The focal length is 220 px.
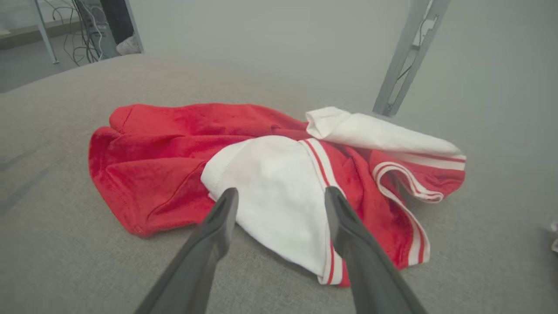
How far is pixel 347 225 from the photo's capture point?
3.17 inches

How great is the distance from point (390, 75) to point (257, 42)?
41.6 centimetres

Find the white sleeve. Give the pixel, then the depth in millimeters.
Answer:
(270, 187), 172 millimeters

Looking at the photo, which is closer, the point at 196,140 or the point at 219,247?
the point at 219,247

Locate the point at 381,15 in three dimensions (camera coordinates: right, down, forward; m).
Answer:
(0.251, -0.390, 0.511)

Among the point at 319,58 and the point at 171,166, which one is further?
the point at 319,58

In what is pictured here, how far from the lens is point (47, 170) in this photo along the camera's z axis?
235 millimetres

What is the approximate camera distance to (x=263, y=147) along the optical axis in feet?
0.636

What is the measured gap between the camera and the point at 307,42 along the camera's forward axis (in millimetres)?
622

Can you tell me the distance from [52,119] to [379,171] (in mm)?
434

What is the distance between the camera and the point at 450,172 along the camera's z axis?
0.683 ft

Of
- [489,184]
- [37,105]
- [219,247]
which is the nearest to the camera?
[219,247]

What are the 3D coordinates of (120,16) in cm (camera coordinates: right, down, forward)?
(-104.0, -104.7, 136.0)

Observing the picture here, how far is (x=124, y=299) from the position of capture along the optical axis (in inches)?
6.26

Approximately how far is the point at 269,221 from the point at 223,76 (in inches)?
15.22

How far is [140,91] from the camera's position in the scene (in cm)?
36.1

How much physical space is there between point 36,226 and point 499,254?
439 millimetres

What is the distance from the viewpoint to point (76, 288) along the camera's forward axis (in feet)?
0.535
